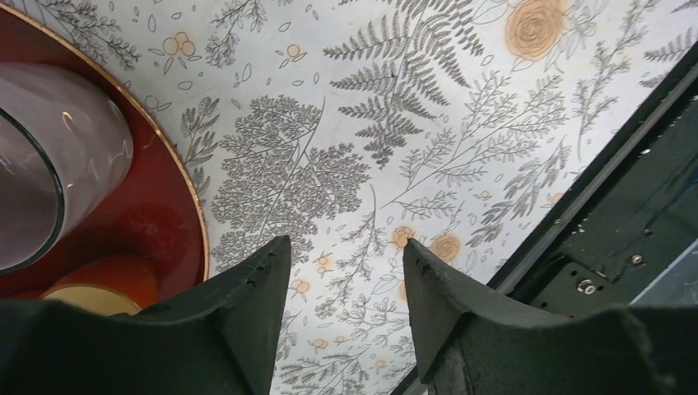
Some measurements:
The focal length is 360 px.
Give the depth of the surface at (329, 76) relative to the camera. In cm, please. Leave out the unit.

22.9

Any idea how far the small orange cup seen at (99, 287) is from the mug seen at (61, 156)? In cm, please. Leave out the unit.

9.4

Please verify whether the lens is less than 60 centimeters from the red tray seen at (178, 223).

Yes

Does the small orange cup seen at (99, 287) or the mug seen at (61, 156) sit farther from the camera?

small orange cup

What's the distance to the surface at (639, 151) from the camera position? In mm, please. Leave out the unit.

286

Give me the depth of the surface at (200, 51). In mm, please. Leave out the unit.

212

